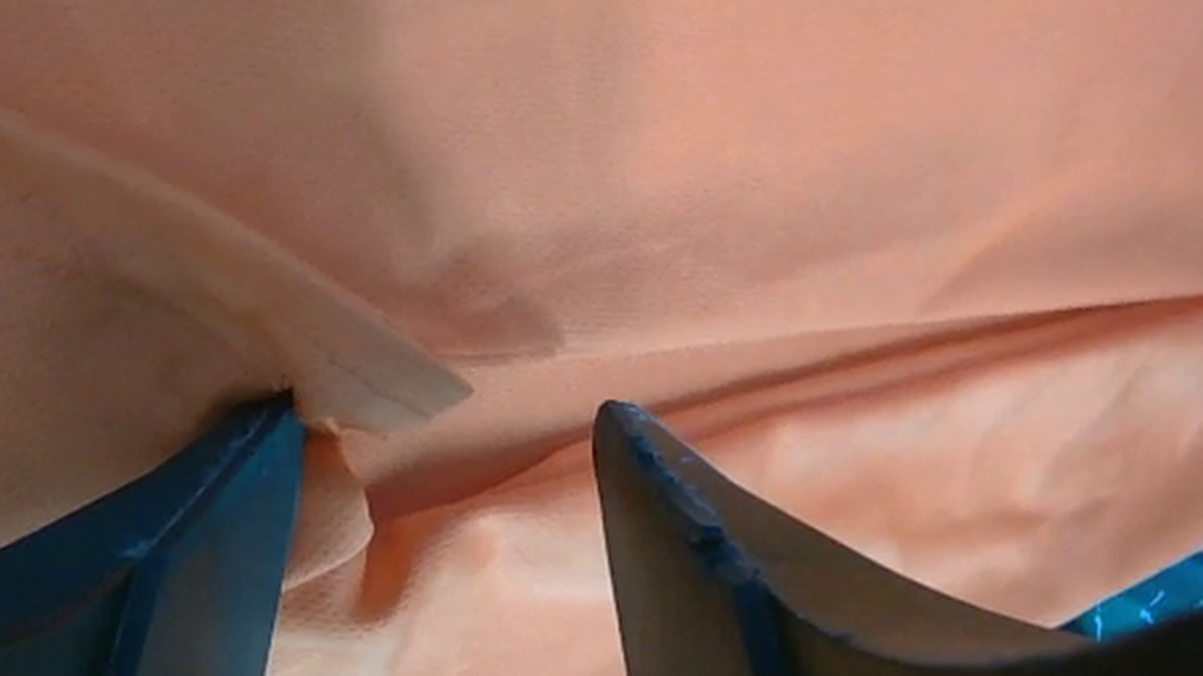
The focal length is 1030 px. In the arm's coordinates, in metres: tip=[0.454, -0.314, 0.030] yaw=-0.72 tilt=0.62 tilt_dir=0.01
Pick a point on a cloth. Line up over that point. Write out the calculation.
Cloth: pixel (464, 43)
Spot straight below the gripper: (415, 387)
Gap right in the picture ≈ 0.010 m
Gap up in the picture ≈ 0.050 m
Picture right, in the arm's axes = (cos(yaw), sin(yaw)) = (cos(-0.72), sin(-0.72)) = (0.752, -0.659)
Picture up, in the arm's axes = (-sin(yaw), cos(yaw)) = (0.659, 0.752)
Move = gap right × picture right + gap up × picture up = 0.010 × (0.752, -0.659) + 0.050 × (0.659, 0.752) = (0.040, 0.031) m
New position = tip + move = (0.454, -0.314) + (0.040, 0.031) = (0.494, -0.283) m
Length of the move = √(0.040² + 0.031²) = 0.051 m
Lined up before moving (within 0.02 m)? 0.051 ≥ 0.02, so no
